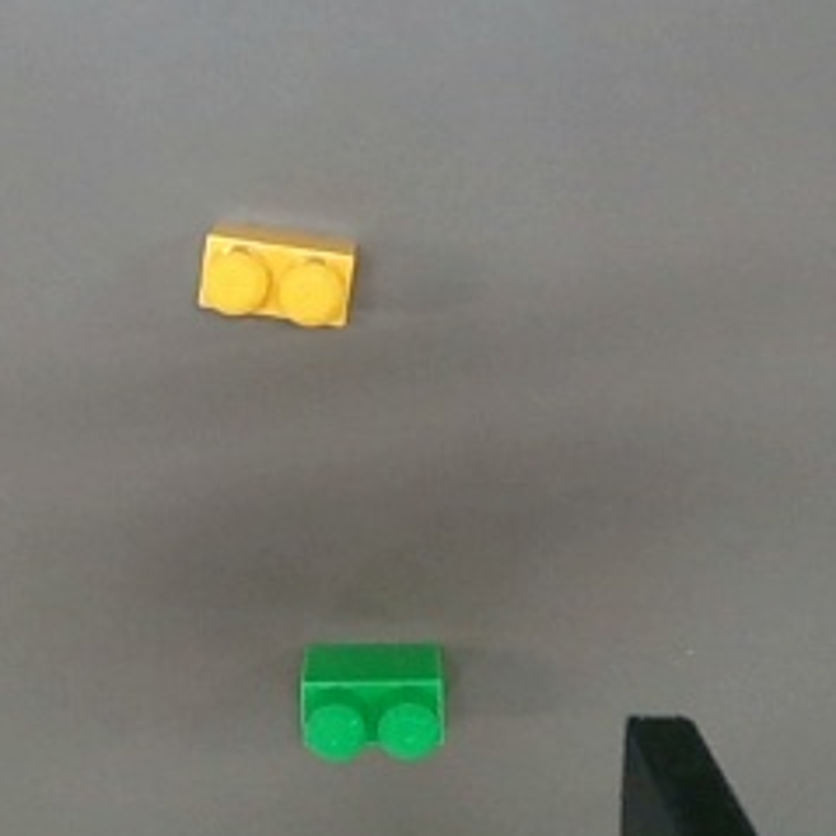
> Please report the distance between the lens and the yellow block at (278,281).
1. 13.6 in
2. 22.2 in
2
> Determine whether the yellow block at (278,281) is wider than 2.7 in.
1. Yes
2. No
2
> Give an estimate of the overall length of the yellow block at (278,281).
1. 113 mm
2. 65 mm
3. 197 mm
2
